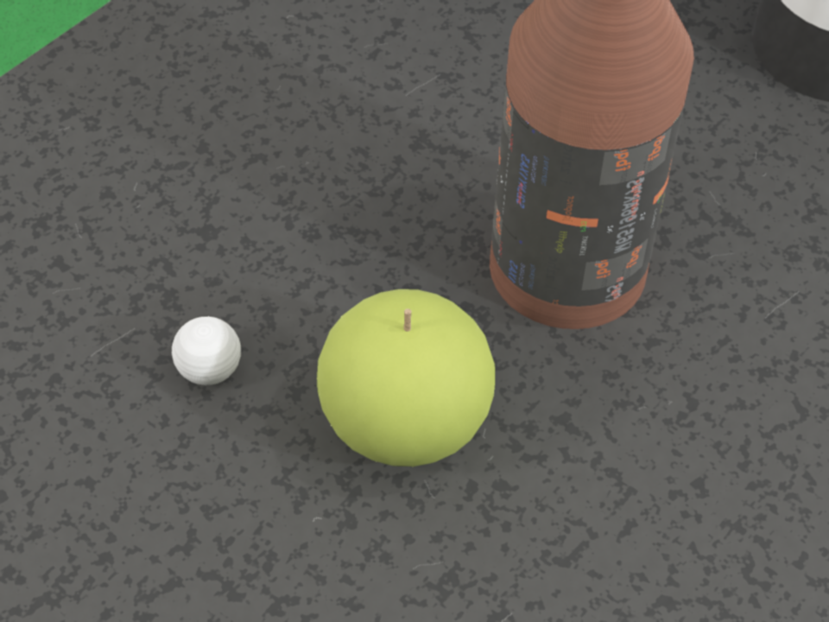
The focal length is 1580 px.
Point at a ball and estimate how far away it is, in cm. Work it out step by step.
Location: (206, 351)
Edges: (182, 375), (230, 327)
Apparent size = √((230 − 182)² + (375 − 327)²) = 68 px
Actual size ≈ 2.5 cm
Depth = focal length × actual size / apparent size = 1580 × 2.5 / 68 = 58.1 cm
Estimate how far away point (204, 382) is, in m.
0.602
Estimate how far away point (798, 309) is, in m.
0.642
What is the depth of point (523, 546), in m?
0.573
